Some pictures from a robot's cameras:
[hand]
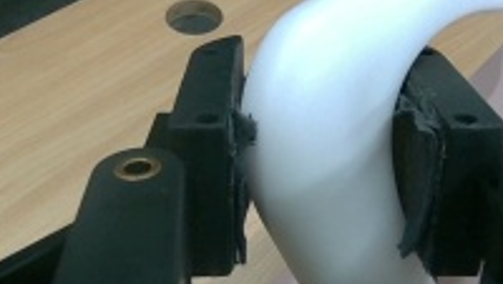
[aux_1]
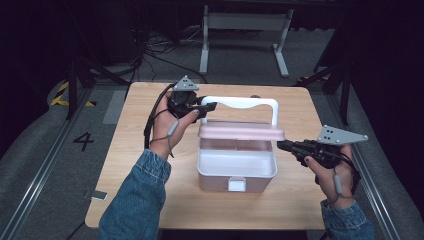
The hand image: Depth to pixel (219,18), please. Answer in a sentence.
Looking through the camera, pixel (219,18) is about 0.477 meters away.
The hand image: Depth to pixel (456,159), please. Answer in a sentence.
Pixel (456,159) is at a depth of 0.080 meters.
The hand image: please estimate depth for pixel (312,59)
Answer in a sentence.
Looking through the camera, pixel (312,59) is about 0.087 meters away.
